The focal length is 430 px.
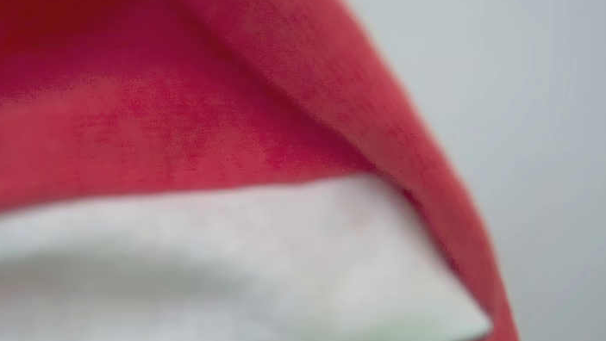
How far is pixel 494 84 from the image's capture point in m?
0.531

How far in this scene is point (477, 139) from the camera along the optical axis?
0.558 metres

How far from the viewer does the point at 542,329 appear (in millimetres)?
600

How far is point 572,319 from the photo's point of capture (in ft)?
1.892

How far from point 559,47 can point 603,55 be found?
0.138 feet

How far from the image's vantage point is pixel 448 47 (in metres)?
0.540

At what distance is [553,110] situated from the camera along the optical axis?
1.682ft

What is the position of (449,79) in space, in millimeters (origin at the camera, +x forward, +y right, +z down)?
(551, 172, -106)

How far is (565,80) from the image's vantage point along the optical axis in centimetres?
49.9

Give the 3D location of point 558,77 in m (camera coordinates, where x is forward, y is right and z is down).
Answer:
(0.501, 0.271, -0.096)

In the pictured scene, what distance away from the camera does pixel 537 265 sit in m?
0.574

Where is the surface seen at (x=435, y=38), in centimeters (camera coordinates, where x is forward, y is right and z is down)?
(54.3, 15.1, -15.1)

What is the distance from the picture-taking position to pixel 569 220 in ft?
1.774

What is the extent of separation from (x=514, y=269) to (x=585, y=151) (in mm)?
175
